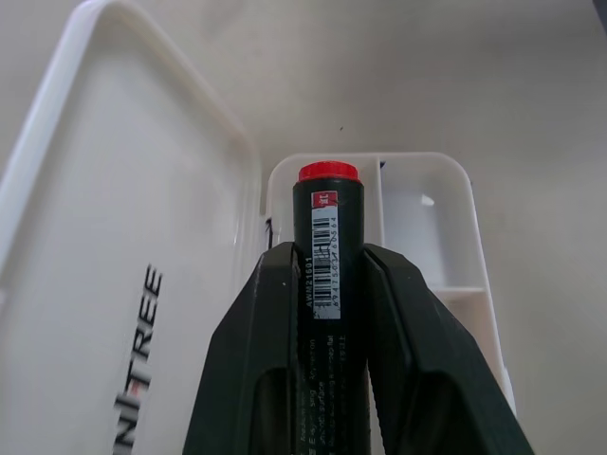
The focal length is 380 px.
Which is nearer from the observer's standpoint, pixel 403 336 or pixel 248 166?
pixel 403 336

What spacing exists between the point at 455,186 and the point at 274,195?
0.08 meters

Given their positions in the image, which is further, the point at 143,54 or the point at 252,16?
the point at 252,16

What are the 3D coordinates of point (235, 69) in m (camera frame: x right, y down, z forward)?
(-0.040, -0.095, 0.222)

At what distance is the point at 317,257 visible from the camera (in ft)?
0.29

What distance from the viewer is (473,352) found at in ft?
0.20

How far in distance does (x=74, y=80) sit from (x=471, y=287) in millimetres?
156

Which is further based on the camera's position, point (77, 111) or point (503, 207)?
point (503, 207)

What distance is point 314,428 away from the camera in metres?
0.08

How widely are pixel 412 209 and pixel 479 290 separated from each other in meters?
0.04

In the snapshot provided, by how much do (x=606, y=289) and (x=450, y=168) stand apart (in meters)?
0.08

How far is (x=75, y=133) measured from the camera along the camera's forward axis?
0.10 metres

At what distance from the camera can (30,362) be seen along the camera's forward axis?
0.09m

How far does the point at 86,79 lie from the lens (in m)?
0.11

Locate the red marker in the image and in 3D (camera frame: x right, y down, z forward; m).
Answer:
[326,285], at (0.005, 0.013, 0.085)

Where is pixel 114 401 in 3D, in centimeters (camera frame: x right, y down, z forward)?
(-5.3, 4.9, 10.4)

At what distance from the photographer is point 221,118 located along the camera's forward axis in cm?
18.5

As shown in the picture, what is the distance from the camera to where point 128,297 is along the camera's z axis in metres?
0.11
